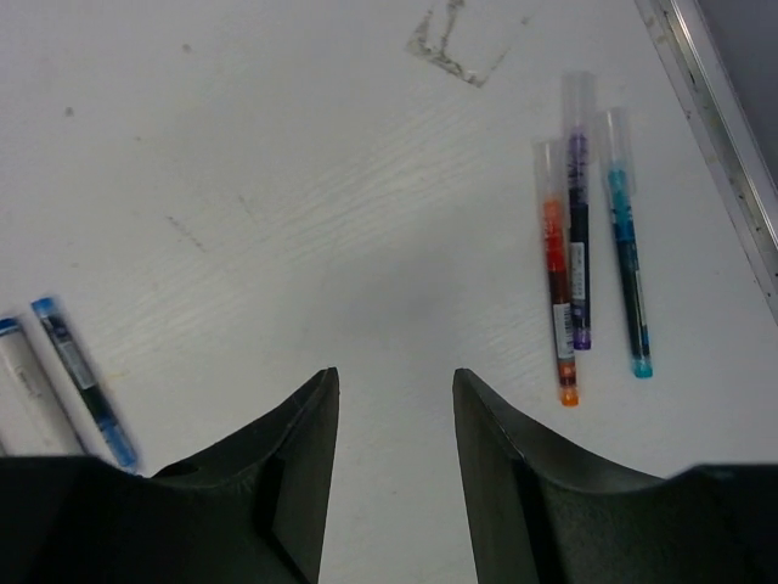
From the fingertips, the distance to the dark blue pen located at (44, 307) comes to 24.2 cm.
From the fingertips, the distance to the orange pen located at (550, 163) comes to 15.5 cm.
